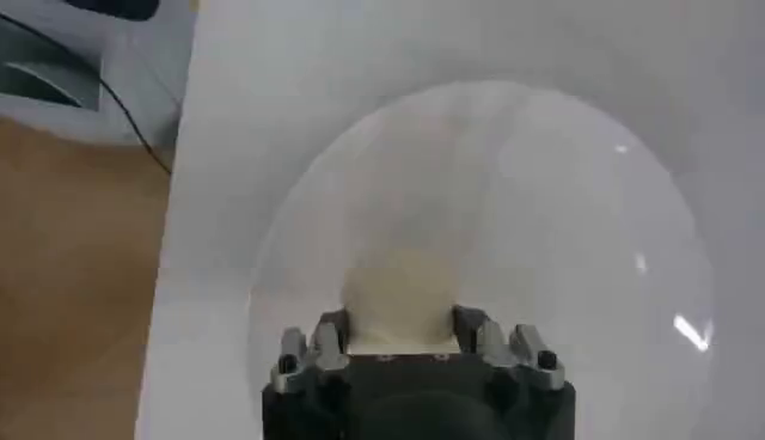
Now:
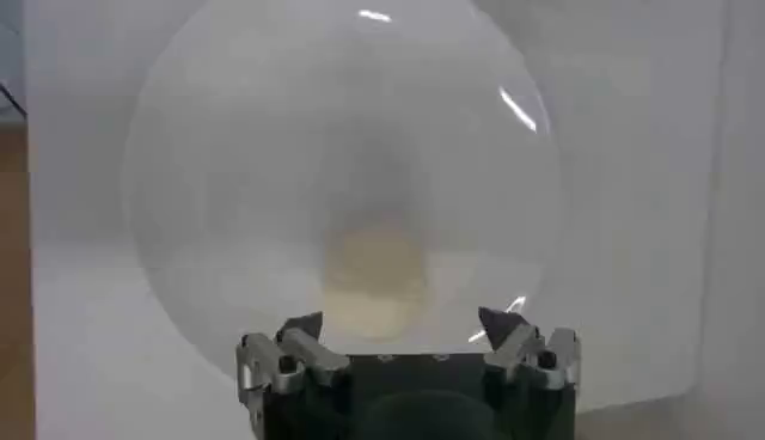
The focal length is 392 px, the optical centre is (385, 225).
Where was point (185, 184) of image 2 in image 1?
[303, 302]
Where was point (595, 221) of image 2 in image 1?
[747, 382]
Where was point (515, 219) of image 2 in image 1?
[650, 373]
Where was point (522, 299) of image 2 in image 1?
out of view
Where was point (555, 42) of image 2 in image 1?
[719, 172]
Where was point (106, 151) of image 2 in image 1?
[231, 256]
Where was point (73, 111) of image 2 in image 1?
[208, 214]
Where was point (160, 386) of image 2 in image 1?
out of view
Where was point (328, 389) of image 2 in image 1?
on the gripper
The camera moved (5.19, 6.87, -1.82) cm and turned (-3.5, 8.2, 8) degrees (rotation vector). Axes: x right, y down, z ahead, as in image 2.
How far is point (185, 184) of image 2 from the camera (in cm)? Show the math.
Match in image 1: (303, 302)
Lens distortion: small
Without the rotation = (303, 302) rotated by (3.5, -8.2, -8) degrees = (254, 295)
Shift in y = 295 − 184 = 111 px
Pixels from centre = 295 − 225 = 70 px
Depth = (focal length × move down − pixels from centre × move ahead) / shift = (392 × 6.87 − 70 × (-1.82)) / 111 = (2693.04 − (-127.4)) / 111 = 2820.44 / 111 = 25.4 cm
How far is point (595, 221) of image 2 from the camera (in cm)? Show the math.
Match in image 1: (747, 382)
Lens distortion: small
Without the rotation = (747, 382) rotated by (3.5, -8.2, -8) degrees = (664, 298)
Shift in y = 298 − 221 = 77 px
Pixels from centre = 298 − 225 = 73 px
Depth = (focal length × move down − pixels from centre × move ahead) / shift = (392 × 6.87 − 73 × (-1.82)) / 77 = (2693.04 − (-132.86)) / 77 = 2825.9 / 77 = 36.7 cm
